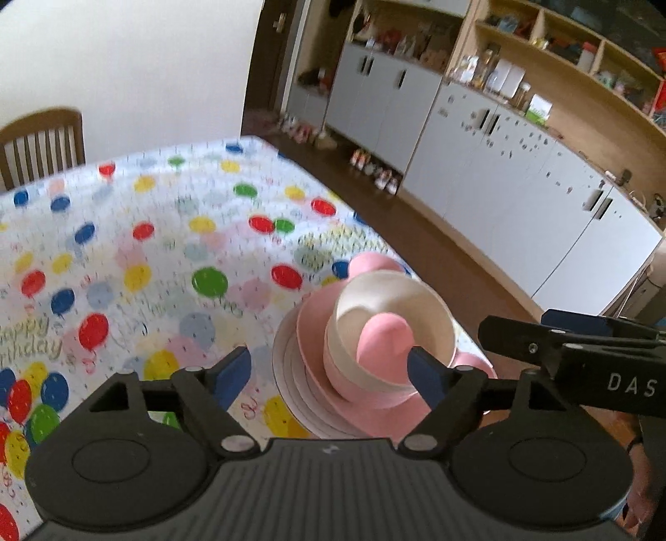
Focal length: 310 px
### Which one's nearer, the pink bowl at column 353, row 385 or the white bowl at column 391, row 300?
pink bowl

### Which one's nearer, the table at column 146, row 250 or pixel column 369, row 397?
pixel column 369, row 397

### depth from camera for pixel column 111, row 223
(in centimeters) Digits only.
40.6

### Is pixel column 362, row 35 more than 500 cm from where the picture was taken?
no

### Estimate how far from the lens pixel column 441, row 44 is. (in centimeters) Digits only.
173.3

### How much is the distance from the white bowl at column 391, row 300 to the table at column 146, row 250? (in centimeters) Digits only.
33.7

